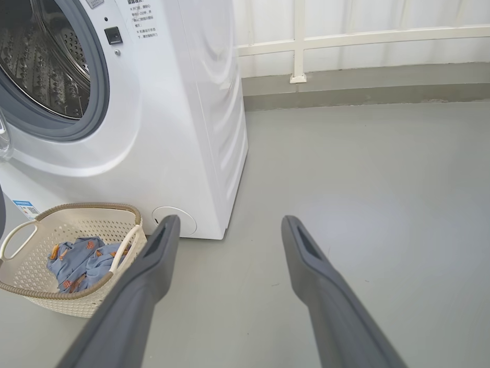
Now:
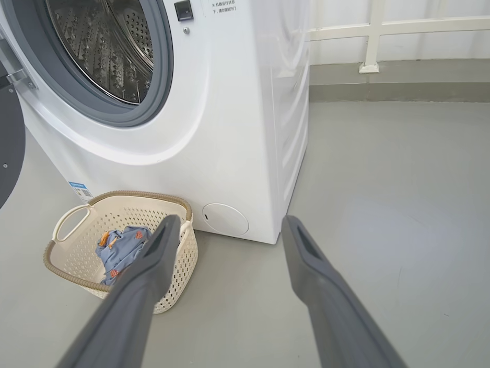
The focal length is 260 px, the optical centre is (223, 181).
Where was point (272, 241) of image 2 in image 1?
[220, 237]
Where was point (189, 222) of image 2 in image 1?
[138, 226]
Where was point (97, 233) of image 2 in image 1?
[47, 247]
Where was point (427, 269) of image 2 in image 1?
[348, 246]
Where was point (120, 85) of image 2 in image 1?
[62, 101]
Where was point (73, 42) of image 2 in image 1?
[10, 61]
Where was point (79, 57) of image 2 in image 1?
[17, 76]
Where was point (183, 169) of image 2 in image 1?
[128, 177]
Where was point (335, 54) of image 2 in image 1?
[269, 67]
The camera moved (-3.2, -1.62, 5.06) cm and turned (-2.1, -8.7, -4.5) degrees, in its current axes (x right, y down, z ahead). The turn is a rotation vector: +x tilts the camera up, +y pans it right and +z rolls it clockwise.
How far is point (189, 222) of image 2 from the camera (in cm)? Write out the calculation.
Match in image 1: (138, 226)
Lens distortion: small
Corrected for the turn = (138, 226) rotated by (2.1, 8.7, 4.5) degrees = (178, 210)
Parallax in y = 210 - 222 = -12 px
Pixels from centre = 210 - 181 = 29 px
Depth = (focal length * move down - pixels from centre * move ahead) / parallax = (260 * (-1.62) - 29 * 5.06) / (-12) = (-421.2 - 146.74) / (-12) = -567.94 / (-12) = 47.3 cm
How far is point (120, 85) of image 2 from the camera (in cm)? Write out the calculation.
Match in image 1: (62, 101)
Lens distortion: small
Corrected for the turn = (62, 101) rotated by (2.1, 8.7, 4.5) degrees = (117, 87)
Parallax in x = 117 - 120 = -3 px, too small to triangulate
Estimated depth: about 53.7 cm
